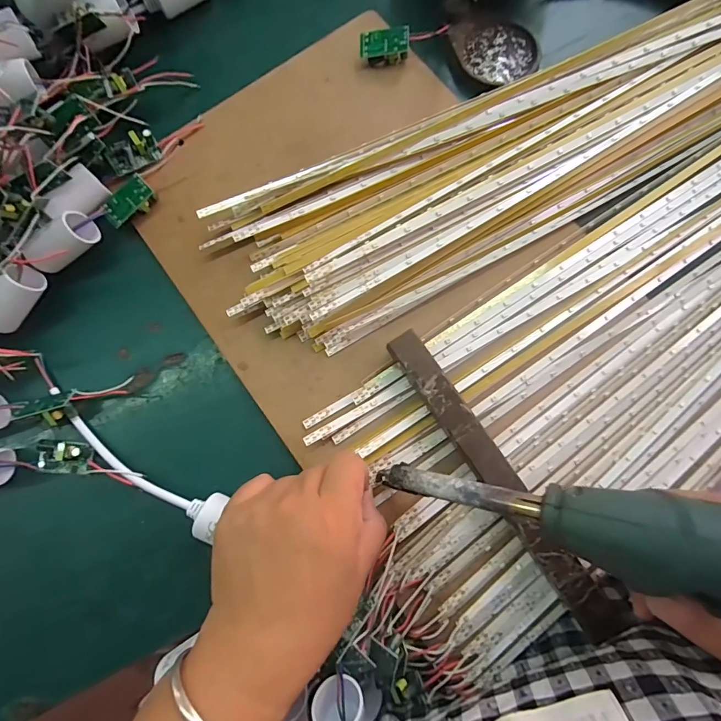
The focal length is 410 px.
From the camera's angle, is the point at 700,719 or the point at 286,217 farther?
the point at 286,217

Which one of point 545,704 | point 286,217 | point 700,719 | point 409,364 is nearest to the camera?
point 700,719

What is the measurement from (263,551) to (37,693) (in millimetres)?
197

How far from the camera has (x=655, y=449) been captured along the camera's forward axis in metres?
0.265

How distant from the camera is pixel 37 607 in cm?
26.7

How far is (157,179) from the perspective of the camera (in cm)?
31.2

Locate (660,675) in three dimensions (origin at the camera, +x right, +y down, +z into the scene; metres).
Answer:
(0.134, 0.141, 0.182)

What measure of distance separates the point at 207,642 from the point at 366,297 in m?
0.214

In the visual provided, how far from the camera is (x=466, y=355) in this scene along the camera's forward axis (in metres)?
0.280

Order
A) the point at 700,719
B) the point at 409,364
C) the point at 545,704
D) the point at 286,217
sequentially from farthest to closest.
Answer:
the point at 286,217
the point at 409,364
the point at 545,704
the point at 700,719

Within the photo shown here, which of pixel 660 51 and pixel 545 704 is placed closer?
pixel 545 704

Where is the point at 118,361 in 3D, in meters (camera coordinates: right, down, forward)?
(-0.177, 0.001, 0.297)

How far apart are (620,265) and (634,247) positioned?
0.019 meters

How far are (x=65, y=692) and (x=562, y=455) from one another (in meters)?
0.347

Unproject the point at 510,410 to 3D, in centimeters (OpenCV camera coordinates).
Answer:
(10.1, 3.4, 27.4)

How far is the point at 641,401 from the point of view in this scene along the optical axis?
0.273m

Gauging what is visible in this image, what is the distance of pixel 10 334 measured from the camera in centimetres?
29.0

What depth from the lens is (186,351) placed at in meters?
0.292

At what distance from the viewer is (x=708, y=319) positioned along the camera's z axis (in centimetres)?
28.1

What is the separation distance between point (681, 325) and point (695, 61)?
0.655 feet

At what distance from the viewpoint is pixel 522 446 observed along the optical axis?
269mm

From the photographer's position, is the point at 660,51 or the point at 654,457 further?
the point at 660,51

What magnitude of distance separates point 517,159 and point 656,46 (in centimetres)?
13.8
